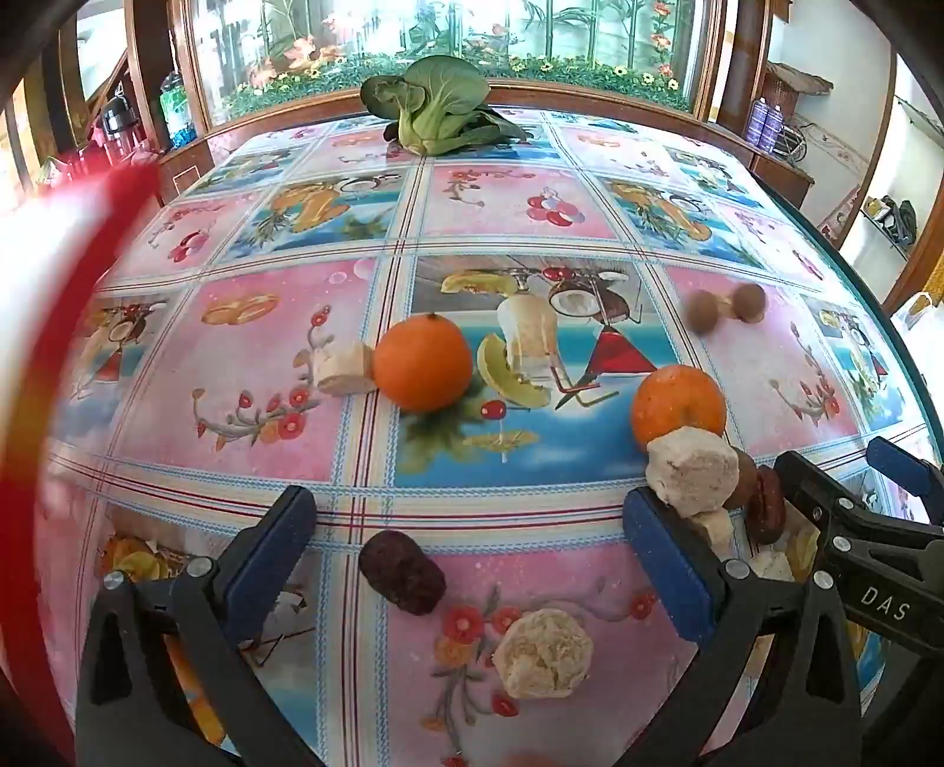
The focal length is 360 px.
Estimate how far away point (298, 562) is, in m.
0.097
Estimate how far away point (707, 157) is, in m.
0.348
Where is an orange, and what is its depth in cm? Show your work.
Pixel: (420, 358)
Endpoints: (378, 385), (466, 343)
Span in pixels = √((466 − 378)² + (385 − 343)²) = 98 px
Actual span ≈ 3.2 cm
Depth = focal length × actual span ÷ span in pixels = 360 × 3.2 ÷ 98 = 11.8 cm
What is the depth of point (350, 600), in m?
0.091
